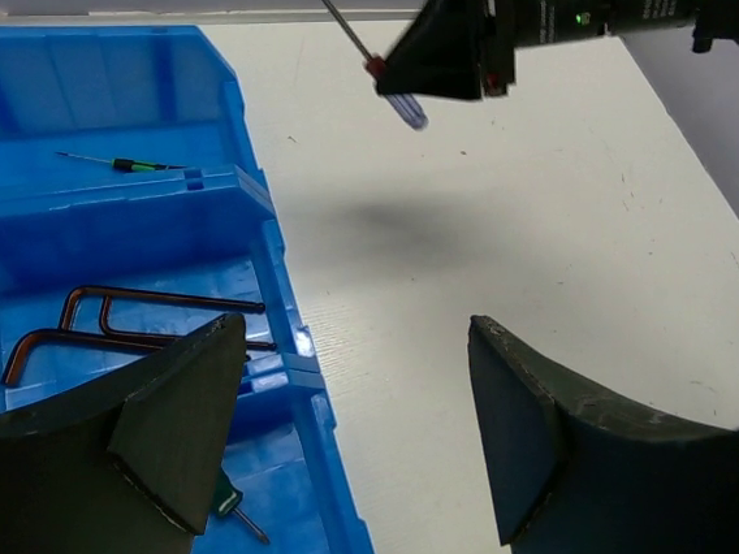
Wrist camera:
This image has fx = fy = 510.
1. Estimate the distance from the camera to point (117, 70). (in millimeters) Roughly is fine.
~436 mm
2. What's the distance from my viewpoint to point (116, 527), in millimeters? Roughly is fine.
~79 mm
3. Give me the difference in range between point (212, 164) and point (350, 446), the first being farther. (in millimeters) Roughly is fine.
~68 mm
4. Compute the depth of point (472, 513) in camera coordinates. (in millimeters) Roughly is fine.
~446 mm
